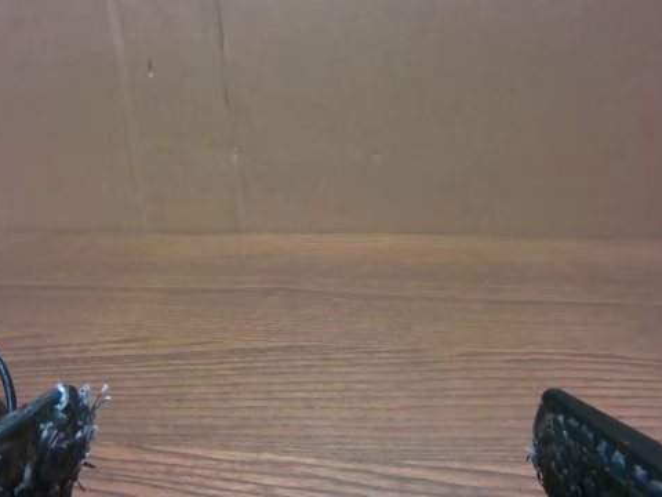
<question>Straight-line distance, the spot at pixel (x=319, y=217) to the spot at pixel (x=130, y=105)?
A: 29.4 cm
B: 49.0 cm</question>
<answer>A</answer>
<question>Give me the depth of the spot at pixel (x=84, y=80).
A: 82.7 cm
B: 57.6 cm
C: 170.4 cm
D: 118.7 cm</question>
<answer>B</answer>
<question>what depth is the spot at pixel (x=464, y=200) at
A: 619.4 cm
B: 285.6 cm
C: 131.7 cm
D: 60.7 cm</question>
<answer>D</answer>
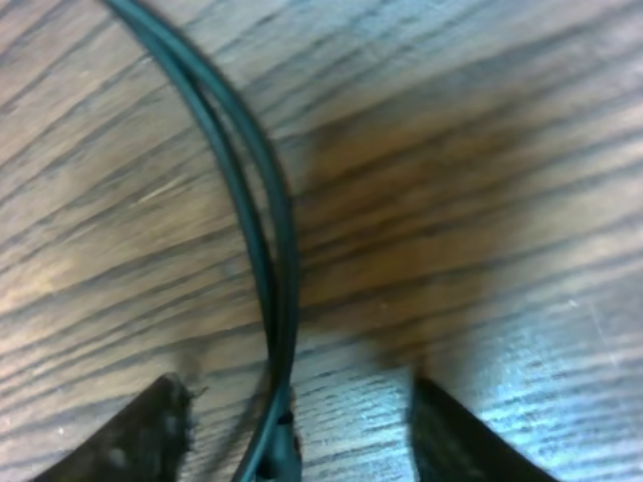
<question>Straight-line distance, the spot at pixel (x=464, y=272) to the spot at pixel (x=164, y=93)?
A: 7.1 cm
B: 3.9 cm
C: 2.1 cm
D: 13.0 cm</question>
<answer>A</answer>
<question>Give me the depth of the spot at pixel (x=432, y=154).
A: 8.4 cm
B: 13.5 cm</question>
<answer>A</answer>
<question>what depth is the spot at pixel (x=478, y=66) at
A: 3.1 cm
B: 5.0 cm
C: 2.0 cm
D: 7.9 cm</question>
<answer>D</answer>
